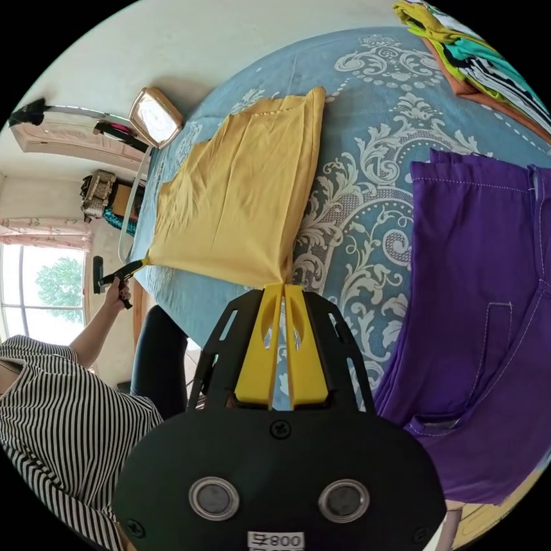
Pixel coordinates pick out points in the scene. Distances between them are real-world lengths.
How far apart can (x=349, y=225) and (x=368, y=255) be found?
0.053 meters

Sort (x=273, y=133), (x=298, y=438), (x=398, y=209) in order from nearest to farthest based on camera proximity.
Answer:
(x=298, y=438) → (x=398, y=209) → (x=273, y=133)

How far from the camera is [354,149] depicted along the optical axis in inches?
9.44

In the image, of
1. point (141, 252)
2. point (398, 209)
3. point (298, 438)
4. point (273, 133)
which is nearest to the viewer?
point (298, 438)

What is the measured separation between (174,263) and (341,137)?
0.570 metres

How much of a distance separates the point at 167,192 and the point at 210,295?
2.125 feet

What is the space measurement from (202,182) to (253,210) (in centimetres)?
27.6

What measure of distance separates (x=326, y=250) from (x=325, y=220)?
1.85 inches

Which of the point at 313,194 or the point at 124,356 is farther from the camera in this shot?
the point at 124,356

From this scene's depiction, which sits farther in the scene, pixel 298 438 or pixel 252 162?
pixel 252 162

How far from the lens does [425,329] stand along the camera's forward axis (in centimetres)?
14.8

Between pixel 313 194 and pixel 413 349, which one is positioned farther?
pixel 313 194

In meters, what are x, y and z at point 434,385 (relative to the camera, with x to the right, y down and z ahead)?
(0.179, 0.119, 0.128)

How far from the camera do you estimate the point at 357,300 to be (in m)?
0.222

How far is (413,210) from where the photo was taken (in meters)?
0.170

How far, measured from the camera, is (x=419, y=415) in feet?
0.413

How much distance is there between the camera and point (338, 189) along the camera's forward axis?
0.256 m

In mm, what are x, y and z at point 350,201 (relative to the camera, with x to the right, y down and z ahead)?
(109, -110, 242)

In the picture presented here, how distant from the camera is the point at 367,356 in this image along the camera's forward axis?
200mm

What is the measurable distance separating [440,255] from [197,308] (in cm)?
51.3

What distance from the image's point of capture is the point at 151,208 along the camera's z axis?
0.989 m

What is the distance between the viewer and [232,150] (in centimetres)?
42.5

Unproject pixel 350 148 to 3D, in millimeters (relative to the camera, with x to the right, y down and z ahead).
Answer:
(121, -214, 244)
